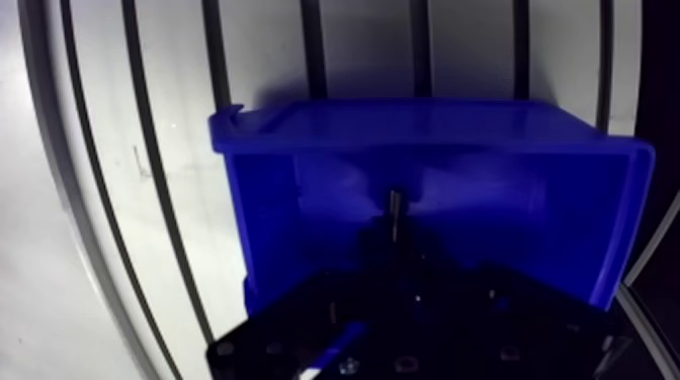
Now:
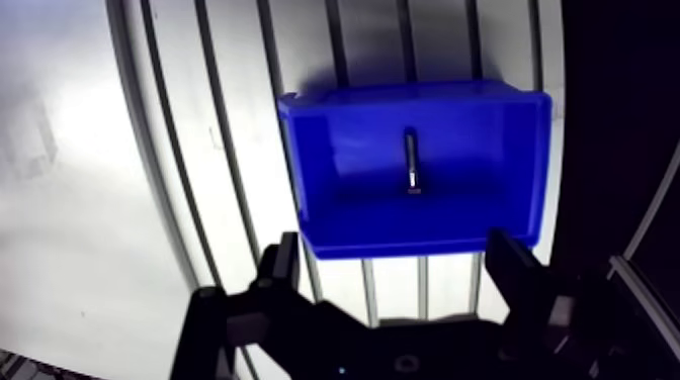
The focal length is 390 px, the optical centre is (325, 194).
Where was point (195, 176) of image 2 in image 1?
[120, 207]
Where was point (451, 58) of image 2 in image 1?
[486, 65]
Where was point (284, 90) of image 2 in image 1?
[231, 99]
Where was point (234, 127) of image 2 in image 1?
[163, 148]
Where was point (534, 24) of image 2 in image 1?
[603, 29]
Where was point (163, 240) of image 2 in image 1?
[87, 280]
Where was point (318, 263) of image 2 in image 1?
hidden
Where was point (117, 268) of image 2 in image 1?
[45, 301]
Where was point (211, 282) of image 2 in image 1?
[149, 332]
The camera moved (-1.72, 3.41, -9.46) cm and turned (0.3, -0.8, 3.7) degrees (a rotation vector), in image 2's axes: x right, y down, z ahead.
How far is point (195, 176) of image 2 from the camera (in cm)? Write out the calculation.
Same point in image 1: (120, 207)
Lens distortion: too large to triangulate
Depth: about 32.5 cm
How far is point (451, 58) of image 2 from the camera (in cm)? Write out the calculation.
Same point in image 1: (486, 65)
Lens distortion: too large to triangulate
Depth: about 26.0 cm
